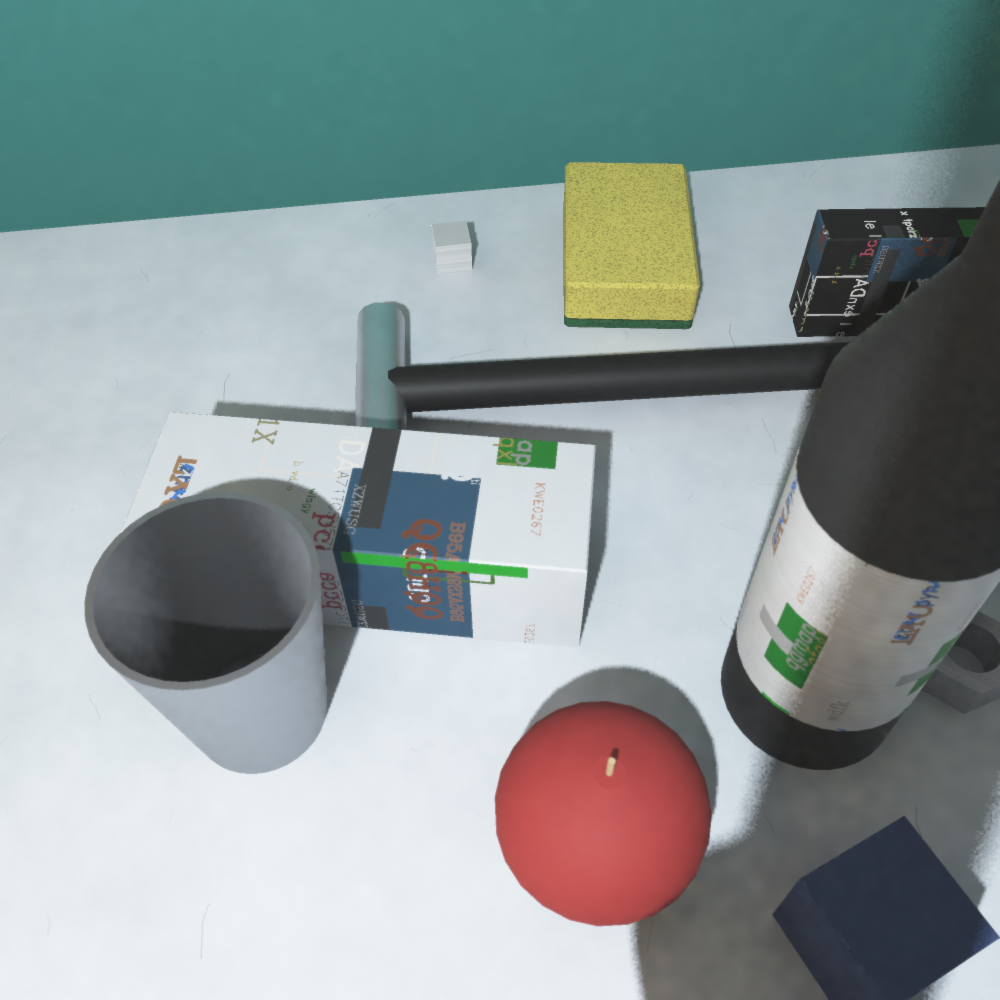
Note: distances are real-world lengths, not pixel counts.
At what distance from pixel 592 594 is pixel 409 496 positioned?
0.11 meters

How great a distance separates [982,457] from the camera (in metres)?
0.27

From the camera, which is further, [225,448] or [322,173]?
[322,173]

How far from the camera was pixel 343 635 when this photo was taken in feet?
1.55

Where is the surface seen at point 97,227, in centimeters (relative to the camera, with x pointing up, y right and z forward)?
(17.5, -25.8, 65.0)

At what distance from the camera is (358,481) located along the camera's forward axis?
1.451 ft

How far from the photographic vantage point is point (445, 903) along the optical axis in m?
0.40

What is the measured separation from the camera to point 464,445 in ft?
1.49

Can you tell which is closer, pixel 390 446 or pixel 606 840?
pixel 606 840

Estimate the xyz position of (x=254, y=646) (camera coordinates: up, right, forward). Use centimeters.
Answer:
(-6.6, -11.0, 45.7)

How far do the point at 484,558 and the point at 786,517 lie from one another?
12.8cm

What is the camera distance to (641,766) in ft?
1.17

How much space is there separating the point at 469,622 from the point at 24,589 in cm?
21.7

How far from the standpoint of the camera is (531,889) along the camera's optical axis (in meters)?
0.36

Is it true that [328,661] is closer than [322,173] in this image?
Yes

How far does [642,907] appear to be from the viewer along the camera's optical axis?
1.159 ft

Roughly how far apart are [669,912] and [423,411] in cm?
27.9
